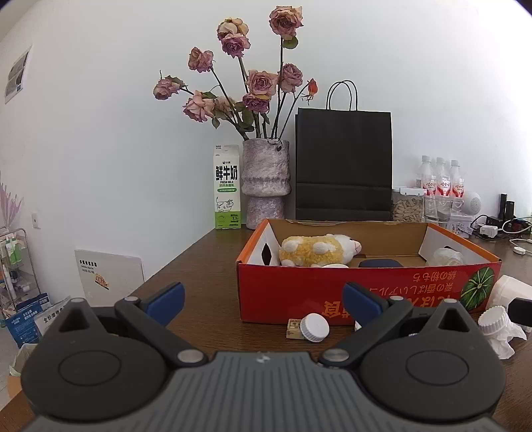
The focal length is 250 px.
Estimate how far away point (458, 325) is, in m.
0.067
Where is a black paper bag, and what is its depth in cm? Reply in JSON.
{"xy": [342, 149], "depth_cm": 59.5}
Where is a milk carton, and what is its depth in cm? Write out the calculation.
Location: (226, 158)
Opposite edges: (214, 187), (239, 186)
Span in pixels = sqrt((239 - 214)^2 + (187 - 186)^2) = 25 px
True span ≈ 7.0 cm
Depth = focal length * true span / span in pixels = 250 * 7.0 / 25 = 70.0 cm
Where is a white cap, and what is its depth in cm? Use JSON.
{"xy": [315, 326], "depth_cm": 22.4}
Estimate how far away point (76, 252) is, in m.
0.928
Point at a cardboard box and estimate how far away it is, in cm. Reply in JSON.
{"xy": [274, 294], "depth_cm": 24.2}
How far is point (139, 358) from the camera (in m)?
0.053
